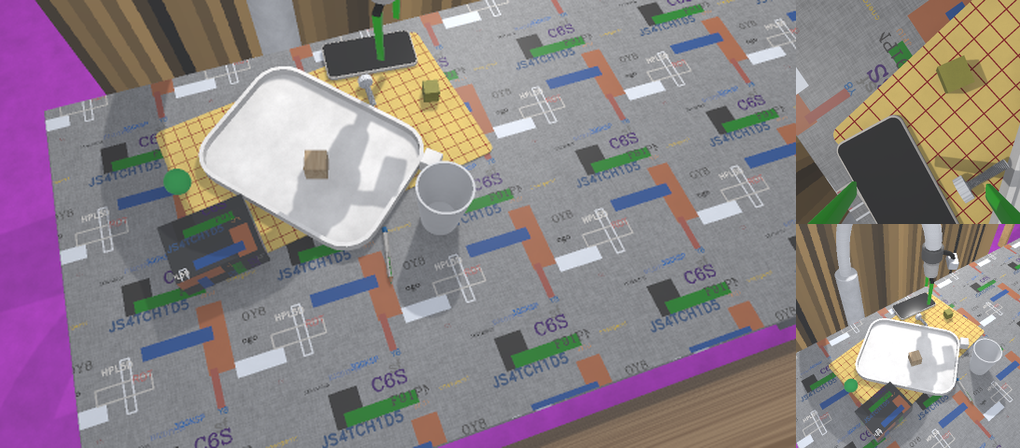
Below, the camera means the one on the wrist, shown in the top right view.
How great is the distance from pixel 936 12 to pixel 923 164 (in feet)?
0.50

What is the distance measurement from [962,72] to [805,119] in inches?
6.61

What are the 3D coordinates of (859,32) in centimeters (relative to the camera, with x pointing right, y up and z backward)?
(-4.9, 8.1, -21.1)

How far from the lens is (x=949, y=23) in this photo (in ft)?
0.66

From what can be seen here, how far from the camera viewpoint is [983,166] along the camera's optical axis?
0.678ft

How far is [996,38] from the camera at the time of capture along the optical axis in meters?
0.20

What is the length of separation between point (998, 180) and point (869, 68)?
0.17m

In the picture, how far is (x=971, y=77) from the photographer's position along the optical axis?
17.7 cm

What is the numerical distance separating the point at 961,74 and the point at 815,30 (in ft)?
0.51

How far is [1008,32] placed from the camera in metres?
0.20

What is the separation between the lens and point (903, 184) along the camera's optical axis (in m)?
0.21

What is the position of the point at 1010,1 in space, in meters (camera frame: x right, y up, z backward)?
(0.099, 0.107, -0.194)

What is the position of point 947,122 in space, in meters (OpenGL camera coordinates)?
(0.041, -0.010, -0.207)

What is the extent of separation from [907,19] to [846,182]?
0.18 metres

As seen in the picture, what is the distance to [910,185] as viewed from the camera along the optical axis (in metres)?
0.21

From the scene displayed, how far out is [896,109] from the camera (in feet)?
0.69

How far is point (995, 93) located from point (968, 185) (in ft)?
0.31

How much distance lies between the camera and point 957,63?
17.8 centimetres

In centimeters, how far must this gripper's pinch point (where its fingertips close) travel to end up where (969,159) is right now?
9.3
